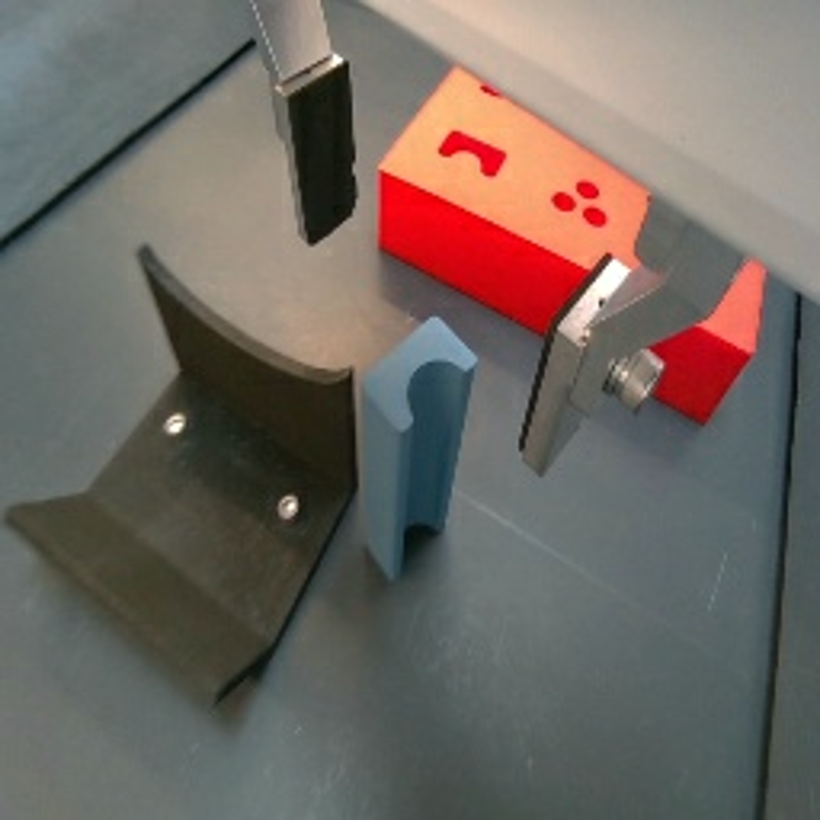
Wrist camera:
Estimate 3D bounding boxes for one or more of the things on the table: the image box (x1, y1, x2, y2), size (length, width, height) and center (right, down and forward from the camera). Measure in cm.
blue plastic block: [362, 317, 477, 580]; [4.0, 2.4, 10.0]; [0.0, 2.1, 21.8] cm

